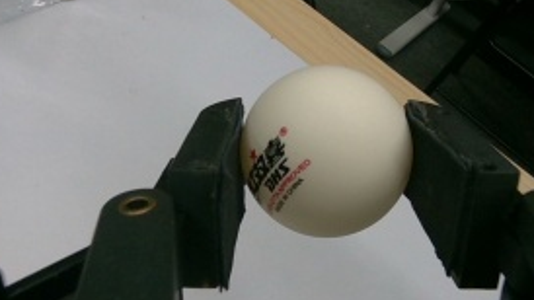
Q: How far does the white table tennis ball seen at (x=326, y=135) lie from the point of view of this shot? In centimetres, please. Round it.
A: It's about 8 centimetres away.
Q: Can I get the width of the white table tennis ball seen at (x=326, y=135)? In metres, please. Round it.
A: Somewhere near 0.04 metres.
